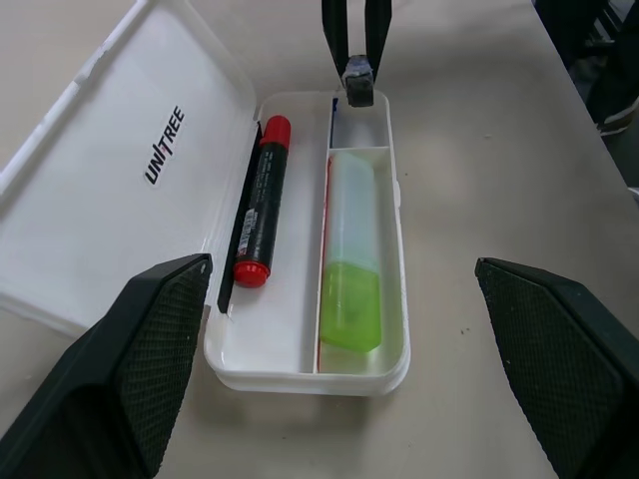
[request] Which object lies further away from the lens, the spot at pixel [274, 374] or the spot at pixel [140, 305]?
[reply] The spot at pixel [274, 374].
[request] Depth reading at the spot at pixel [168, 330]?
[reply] 0.074 metres.
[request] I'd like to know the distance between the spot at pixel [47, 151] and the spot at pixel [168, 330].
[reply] 0.099 metres.
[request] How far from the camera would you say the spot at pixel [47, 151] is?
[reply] 0.133 metres.
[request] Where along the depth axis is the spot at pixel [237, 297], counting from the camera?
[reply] 0.197 metres.
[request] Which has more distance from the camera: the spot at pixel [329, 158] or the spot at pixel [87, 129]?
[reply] The spot at pixel [329, 158].
